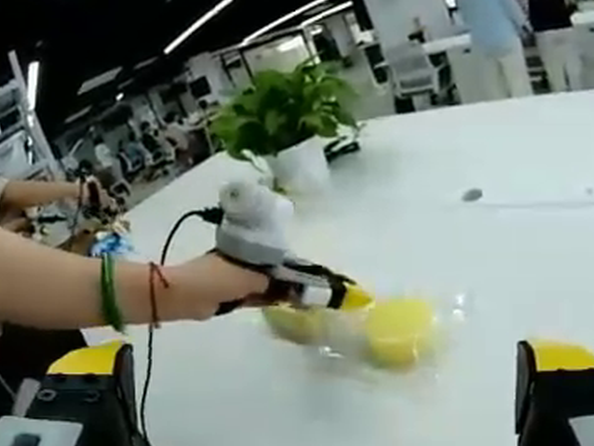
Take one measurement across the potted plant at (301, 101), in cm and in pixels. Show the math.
Actual span ≈ 28.0 cm
Opposite edges: (263, 157), (327, 65)
Span in pixels = √((327 − 263)² + (157 − 65)²) = 112 px
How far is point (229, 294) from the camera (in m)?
0.318
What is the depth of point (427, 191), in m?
0.670
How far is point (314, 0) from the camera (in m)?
5.137
